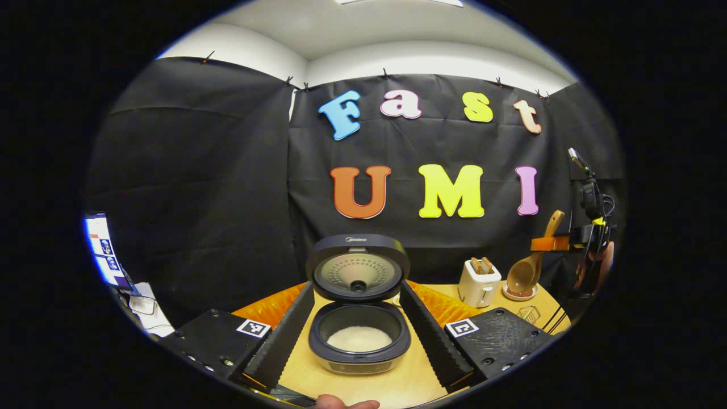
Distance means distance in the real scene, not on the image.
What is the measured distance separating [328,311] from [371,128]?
95.2 centimetres

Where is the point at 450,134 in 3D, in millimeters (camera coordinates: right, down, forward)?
(457, -425, 796)

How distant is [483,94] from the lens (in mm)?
690

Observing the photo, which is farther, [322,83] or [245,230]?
[322,83]

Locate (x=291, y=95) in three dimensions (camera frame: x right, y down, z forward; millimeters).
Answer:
(-459, -813, 895)

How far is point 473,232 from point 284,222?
3.343 ft

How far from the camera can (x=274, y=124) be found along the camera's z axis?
2.761ft

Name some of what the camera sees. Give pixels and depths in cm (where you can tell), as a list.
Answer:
- white toaster (479, 284): 47.0 cm
- screen (102, 247)
- dark rice cooker (359, 341): 36.0 cm
- wooden spoon (525, 272)
- small wire basket (528, 312)

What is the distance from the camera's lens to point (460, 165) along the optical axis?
802 mm

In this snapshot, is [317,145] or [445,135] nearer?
[445,135]

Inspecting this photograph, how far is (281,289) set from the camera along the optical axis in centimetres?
90.5

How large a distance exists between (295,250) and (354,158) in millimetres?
720

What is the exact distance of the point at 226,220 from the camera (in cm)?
66.4

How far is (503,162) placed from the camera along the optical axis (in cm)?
71.7

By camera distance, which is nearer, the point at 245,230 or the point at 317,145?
the point at 245,230

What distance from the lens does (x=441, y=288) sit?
67.5cm

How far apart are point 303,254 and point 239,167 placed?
681 millimetres

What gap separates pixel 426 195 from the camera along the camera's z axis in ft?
2.80
